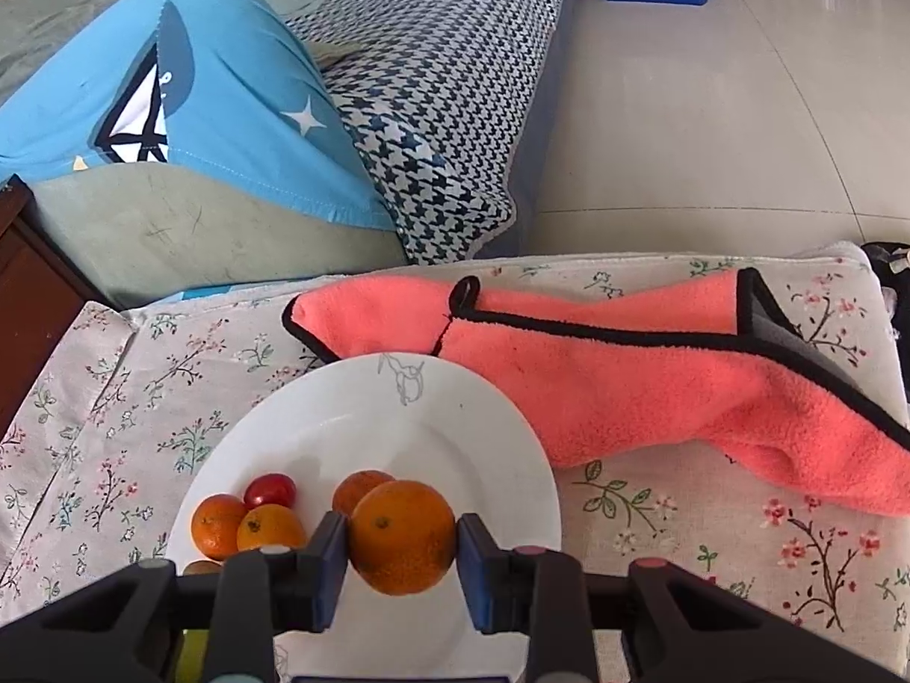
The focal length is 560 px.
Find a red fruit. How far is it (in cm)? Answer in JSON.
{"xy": [276, 487], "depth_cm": 25.7}
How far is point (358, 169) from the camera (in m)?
0.348
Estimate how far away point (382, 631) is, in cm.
21.2
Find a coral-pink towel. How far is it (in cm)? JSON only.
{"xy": [703, 359], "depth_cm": 17.6}
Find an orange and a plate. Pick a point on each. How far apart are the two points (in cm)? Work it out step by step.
Orange: at (404, 527), depth: about 12.9 cm
Plate: at (412, 416), depth: about 25.8 cm
Offset across the image: about 2.2 cm
Depth offset = 25.8 - 12.9 = 12.9 cm
Straight-line distance = sqrt(offset across the image^2 + depth offset^2) = sqrt(2.2^2 + 12.9^2) = 13.1 cm
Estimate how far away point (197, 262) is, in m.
0.426
